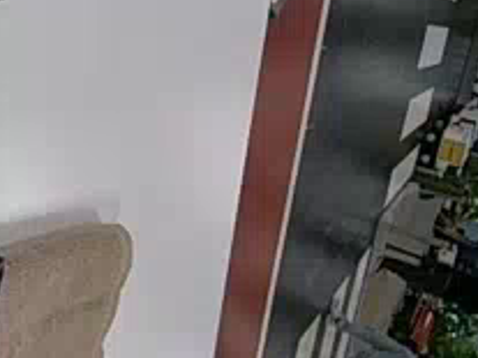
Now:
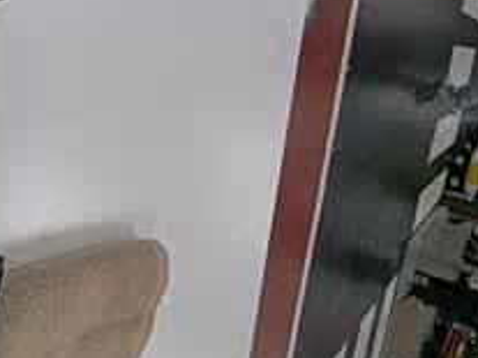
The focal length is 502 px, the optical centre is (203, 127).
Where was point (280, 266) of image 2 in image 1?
[255, 243]
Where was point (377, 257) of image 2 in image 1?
[350, 232]
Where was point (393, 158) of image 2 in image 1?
[366, 135]
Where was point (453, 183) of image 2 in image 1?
[425, 160]
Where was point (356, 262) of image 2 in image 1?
[329, 237]
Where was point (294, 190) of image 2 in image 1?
[269, 168]
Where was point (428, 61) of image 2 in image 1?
[402, 40]
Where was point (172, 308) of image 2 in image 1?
[138, 288]
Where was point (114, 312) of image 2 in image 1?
[78, 295]
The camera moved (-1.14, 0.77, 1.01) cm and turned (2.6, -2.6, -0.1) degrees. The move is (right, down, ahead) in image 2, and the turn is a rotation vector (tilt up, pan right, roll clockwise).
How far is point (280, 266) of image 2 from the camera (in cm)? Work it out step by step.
Same point in image 1: (255, 243)
Lens distortion: small
With the camera's turn undone = (255, 243) rotated by (-2.6, 2.6, 0.1) degrees = (279, 268)
Parallax in y = 268 - 266 = 2 px, too small to triangulate
Estimated depth ≈ 291.9 cm
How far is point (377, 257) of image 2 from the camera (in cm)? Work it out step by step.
Same point in image 1: (350, 232)
Lens distortion: small
With the camera's turn undone = (350, 232) rotated by (-2.6, 2.6, 0.1) degrees = (377, 258)
Parallax in y = 258 - 257 = 1 px, too small to triangulate
Estimated depth ≈ 495.9 cm
